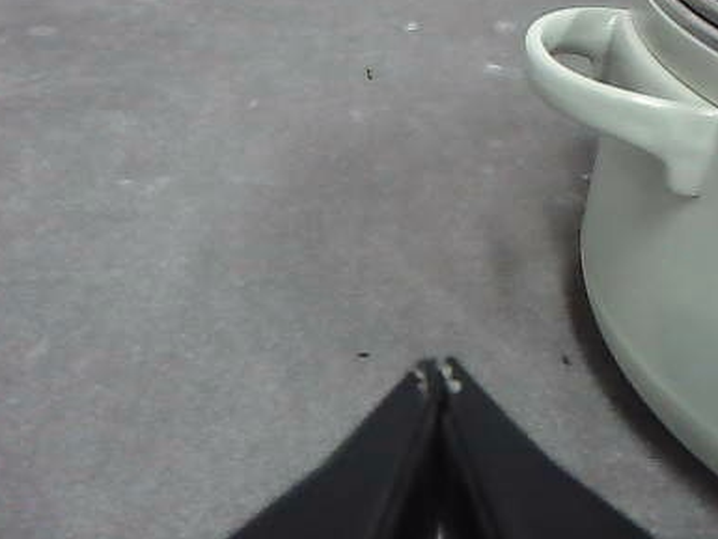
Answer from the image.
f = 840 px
[INFO] sensor-to-table at pixel <165, 196> distance: 393 mm
[INFO] the point at <584, 172> compared to the point at <38, 360>, nearer: the point at <38, 360>
[INFO] the point at <38, 360>–the point at <271, 129> distance: 182 mm
[INFO] point-to-point distance the point at <584, 172>–the table at pixel <165, 196>: 198 mm
[INFO] dist the point at <515, 372> to the point at <513, 276>: 55 mm
[INFO] the point at <513, 276> observed depth: 339 mm
[INFO] point-to-point distance the point at <700, 260>–the point at <510, 163>: 205 mm
[INFO] closest to lens, the point at <515, 372> or the point at <700, 260>: the point at <700, 260>
